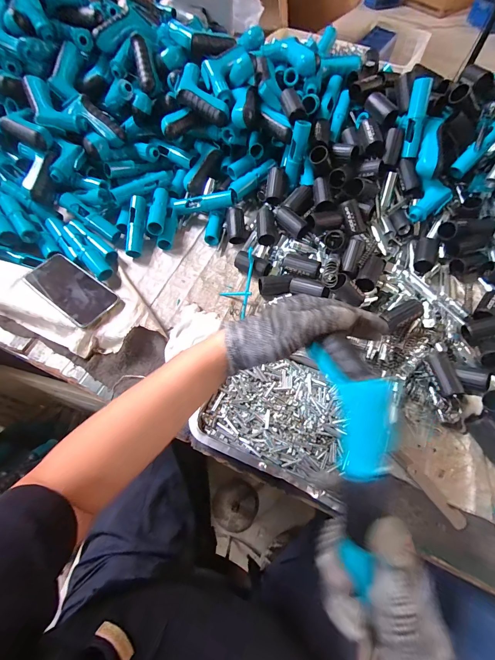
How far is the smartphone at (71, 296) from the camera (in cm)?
50.3
